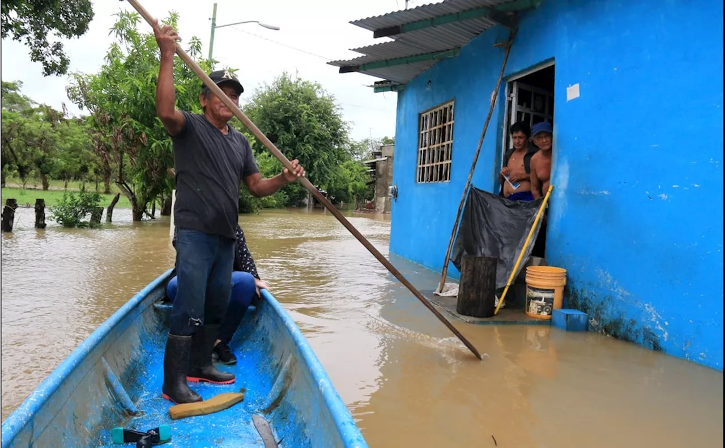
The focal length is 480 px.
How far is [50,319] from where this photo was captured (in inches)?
177

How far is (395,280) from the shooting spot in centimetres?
728

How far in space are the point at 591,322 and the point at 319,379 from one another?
11.3ft

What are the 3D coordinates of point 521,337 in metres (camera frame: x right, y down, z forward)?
(1.38, 0.98, 4.20)

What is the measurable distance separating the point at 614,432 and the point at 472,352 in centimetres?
121

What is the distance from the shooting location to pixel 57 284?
5973mm

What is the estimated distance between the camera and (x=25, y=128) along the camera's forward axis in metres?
28.3

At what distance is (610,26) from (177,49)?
387cm

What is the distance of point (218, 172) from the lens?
2.51 m

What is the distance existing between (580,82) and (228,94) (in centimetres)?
357

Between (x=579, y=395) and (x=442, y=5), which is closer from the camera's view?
(x=579, y=395)

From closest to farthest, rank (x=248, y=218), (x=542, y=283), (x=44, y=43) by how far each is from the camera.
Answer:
(x=542, y=283), (x=44, y=43), (x=248, y=218)

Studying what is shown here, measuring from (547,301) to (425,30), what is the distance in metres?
3.76

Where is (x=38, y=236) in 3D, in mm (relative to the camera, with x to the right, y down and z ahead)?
(-7018, 270, 10484)

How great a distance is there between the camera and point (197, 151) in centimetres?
246

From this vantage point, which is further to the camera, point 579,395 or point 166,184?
point 166,184

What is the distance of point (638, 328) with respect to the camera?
13.1ft

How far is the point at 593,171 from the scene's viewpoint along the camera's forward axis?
4.48 meters

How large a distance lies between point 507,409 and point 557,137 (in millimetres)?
3173

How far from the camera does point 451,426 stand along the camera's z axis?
258 cm

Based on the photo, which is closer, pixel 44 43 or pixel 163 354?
pixel 163 354

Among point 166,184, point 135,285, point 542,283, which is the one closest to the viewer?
point 542,283

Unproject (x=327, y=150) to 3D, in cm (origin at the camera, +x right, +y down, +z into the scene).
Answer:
(-211, -436, 2894)
